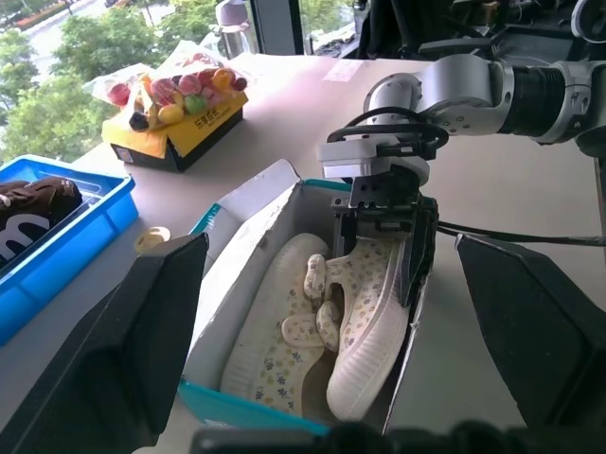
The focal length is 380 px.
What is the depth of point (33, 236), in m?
0.41
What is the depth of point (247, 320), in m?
0.28
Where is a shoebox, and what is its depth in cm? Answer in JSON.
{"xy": [173, 147], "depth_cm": 51.8}
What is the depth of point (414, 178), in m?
0.27
